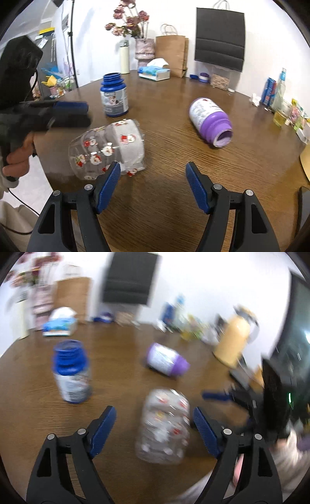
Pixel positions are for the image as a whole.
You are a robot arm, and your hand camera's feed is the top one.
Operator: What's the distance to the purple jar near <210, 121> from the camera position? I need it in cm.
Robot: 17.7 centimetres.
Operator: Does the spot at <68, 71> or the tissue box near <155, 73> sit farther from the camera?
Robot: The spot at <68, 71>.
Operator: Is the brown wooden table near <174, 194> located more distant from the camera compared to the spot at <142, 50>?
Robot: No.
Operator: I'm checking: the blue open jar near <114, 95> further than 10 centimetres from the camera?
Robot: Yes.
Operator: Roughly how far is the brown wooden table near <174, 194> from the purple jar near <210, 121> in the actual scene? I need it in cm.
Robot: 12.3 centimetres.
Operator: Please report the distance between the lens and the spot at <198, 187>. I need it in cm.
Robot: 7.8 centimetres.
